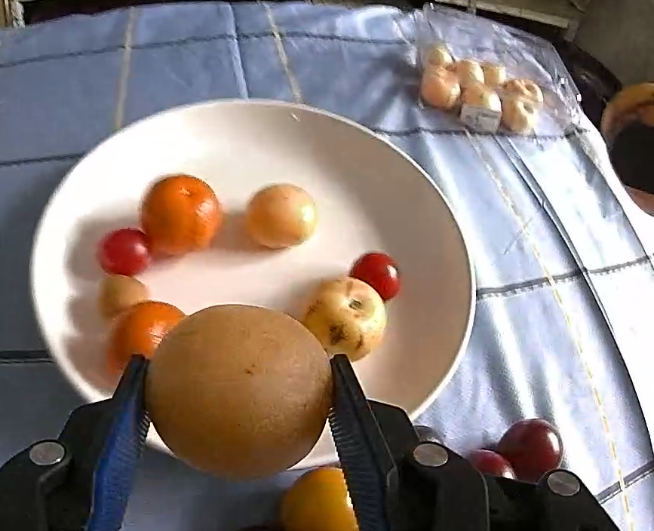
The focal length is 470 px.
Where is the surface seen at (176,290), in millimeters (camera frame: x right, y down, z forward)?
(-86, 15, 256)

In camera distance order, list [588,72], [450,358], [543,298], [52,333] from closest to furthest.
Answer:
[52,333]
[450,358]
[543,298]
[588,72]

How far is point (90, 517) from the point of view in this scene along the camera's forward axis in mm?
61

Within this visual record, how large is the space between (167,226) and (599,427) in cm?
31.0

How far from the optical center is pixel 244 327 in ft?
0.34

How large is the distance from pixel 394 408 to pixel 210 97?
34.7 cm

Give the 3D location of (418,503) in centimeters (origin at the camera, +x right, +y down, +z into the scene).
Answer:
(1.8, 4.1, 7.3)

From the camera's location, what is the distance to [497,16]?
127.2cm

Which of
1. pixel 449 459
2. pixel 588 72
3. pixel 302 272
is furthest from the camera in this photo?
pixel 588 72

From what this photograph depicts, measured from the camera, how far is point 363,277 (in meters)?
0.26

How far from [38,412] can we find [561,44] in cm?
181.2

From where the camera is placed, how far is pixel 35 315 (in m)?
0.23

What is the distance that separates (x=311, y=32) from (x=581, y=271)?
0.36 meters

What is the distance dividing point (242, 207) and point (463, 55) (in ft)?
0.99

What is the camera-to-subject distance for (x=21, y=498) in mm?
56

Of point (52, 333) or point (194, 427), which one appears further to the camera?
point (52, 333)

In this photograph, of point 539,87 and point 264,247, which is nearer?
point 264,247

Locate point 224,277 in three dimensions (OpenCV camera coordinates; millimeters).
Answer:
(-60, 7, 269)

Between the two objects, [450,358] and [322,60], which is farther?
[322,60]

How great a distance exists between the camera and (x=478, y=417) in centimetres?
25.7

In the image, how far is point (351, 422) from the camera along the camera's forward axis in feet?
0.31

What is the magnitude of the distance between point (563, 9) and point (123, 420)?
1706 millimetres

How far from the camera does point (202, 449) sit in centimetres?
9.3
